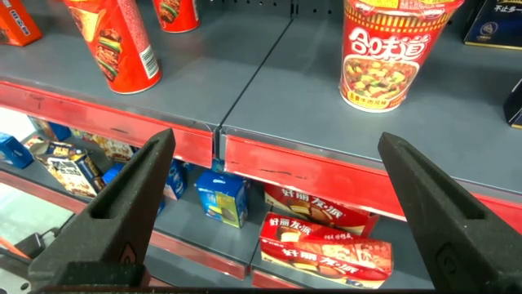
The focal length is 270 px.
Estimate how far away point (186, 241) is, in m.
0.670
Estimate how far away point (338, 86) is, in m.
0.326
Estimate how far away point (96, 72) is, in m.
0.377
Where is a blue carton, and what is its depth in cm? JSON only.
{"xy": [224, 200], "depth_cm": 61.3}
